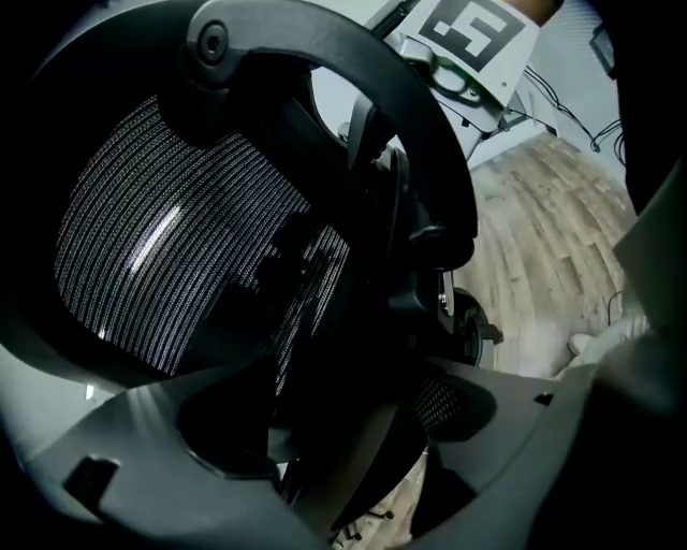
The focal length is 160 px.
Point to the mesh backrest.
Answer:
[183, 247]

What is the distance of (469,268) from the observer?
0.997 meters
